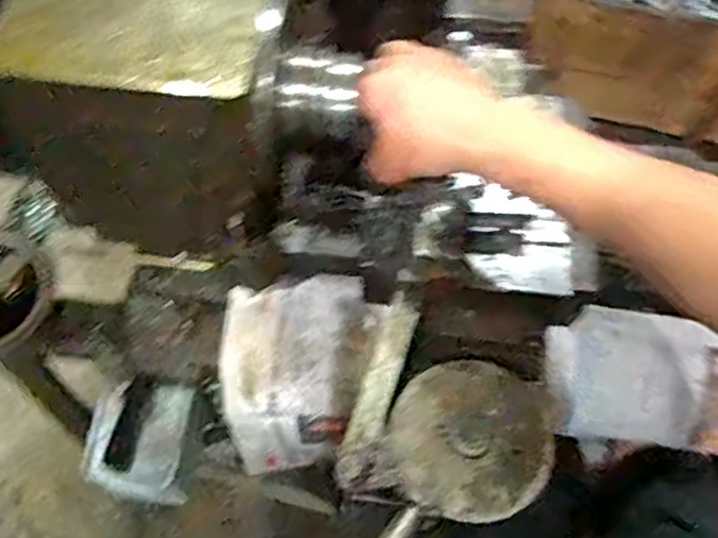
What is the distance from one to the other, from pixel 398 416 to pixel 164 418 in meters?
0.307

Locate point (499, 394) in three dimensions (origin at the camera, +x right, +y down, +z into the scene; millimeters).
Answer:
(91, 81, 470)

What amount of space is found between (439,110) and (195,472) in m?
1.053

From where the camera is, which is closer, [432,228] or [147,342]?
[432,228]

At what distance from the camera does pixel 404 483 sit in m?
0.452

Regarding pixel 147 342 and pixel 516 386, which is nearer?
pixel 516 386

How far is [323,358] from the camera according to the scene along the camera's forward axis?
0.668m

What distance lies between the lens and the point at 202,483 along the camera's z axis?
4.290ft

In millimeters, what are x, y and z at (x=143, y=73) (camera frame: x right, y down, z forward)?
(-135, -122, 435)

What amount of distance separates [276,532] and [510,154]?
3.516ft

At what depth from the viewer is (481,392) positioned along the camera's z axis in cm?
47.2

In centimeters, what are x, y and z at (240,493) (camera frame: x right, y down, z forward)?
(-21.7, 41.1, 132.3)

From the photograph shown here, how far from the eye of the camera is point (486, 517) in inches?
17.35

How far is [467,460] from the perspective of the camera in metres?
0.455

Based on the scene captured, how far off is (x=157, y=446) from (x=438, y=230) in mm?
379

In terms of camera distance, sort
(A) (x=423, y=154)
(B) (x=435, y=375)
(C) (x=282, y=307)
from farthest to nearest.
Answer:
(C) (x=282, y=307)
(B) (x=435, y=375)
(A) (x=423, y=154)

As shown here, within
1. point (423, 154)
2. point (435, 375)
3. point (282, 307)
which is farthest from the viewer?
point (282, 307)

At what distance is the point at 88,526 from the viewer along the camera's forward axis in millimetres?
1391

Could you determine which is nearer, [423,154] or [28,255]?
[423,154]

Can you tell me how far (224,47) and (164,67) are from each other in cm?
4.2

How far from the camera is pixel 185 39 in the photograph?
0.448m

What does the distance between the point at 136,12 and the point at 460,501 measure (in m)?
0.372

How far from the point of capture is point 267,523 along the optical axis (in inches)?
51.33
